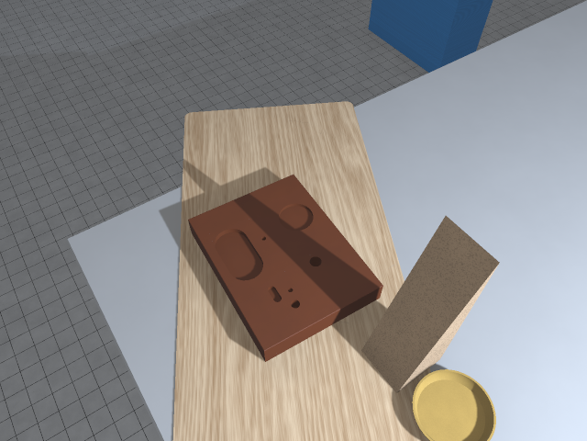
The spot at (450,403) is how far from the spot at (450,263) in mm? 139 millimeters.
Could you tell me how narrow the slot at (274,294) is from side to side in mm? 7 millimeters.
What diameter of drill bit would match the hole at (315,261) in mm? 11 millimeters.
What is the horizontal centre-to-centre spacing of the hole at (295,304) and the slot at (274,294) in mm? 21 millimeters.
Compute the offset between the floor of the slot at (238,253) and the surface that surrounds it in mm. 6 millimeters.
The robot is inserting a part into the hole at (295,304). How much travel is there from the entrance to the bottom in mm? 12 millimeters.
